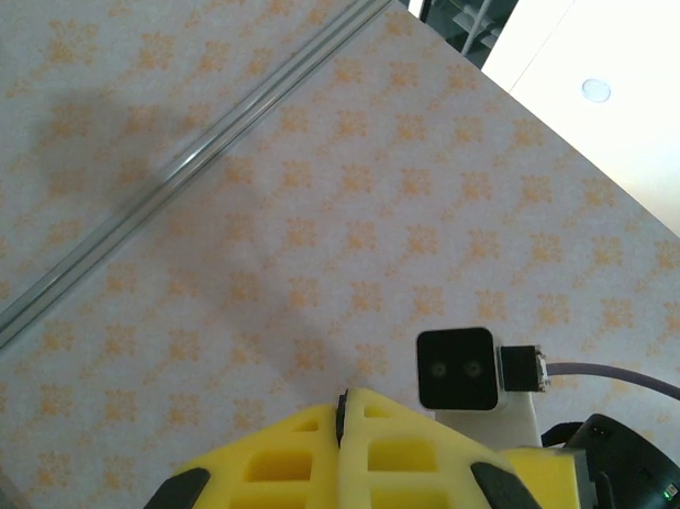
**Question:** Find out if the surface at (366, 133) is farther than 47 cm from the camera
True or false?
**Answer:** true

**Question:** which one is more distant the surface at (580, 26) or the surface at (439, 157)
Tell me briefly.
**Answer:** The surface at (580, 26) is farther.

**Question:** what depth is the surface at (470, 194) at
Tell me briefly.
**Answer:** Around 68.3 cm.

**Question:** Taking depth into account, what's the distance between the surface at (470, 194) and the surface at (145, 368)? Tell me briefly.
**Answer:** Best guess: 56.2 cm.

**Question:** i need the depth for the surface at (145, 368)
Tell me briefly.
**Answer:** I'd estimate 63.4 cm.

